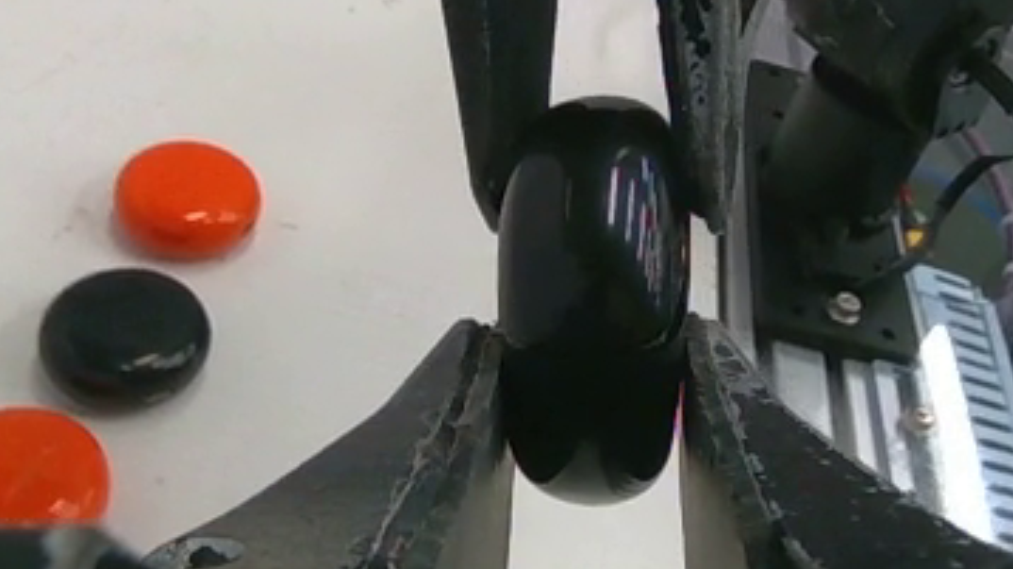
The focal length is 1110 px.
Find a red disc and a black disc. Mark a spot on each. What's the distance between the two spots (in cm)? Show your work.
Red disc: pixel (190, 199), depth ≈ 38.0 cm
Black disc: pixel (128, 332), depth ≈ 33.1 cm
Difference in the image plane ≈ 4.0 cm
Depth difference = 38.0 - 33.1 = 4.9 cm
Distance = √(difference in the image plane² + depth difference²) = √(4.0² + 4.9²) = 6.3 cm
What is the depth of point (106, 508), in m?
0.307
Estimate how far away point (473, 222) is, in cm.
44.0
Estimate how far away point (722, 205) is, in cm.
13.5
